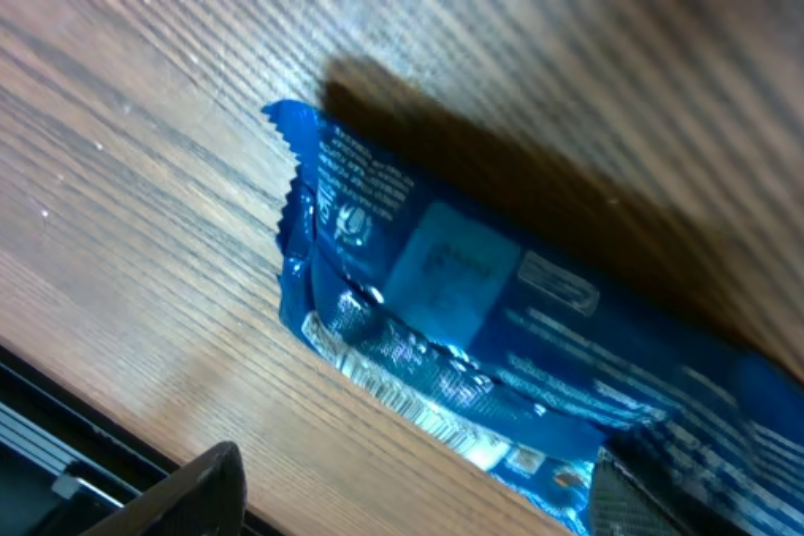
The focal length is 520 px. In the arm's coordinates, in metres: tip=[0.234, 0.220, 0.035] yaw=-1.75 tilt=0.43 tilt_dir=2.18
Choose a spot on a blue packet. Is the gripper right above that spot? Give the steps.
Blue packet: pixel (514, 349)
Where the gripper would land: (437, 403)
Gap right in the image ≈ 0.013 m
Gap up in the image ≈ 0.016 m
Image right, in the arm's axes = (cos(yaw), sin(yaw)) = (cos(-1.75), sin(-1.75)) = (-0.178, -0.984)
Image up, in the arm's axes = (-sin(yaw), cos(yaw)) = (0.984, -0.178)
Move = gap right × image right + gap up × image up = 0.013 × (-0.178, -0.984) + 0.016 × (0.984, -0.178) = (0.013, -0.016) m
New position = tip + move = (0.234, 0.220) + (0.013, -0.016) = (0.247, 0.204) m
Distance to move = √(0.013² + (-0.016)²) = 0.021 m
Lined up (within 0.02 m)? 0.021 ≥ 0.02, so no
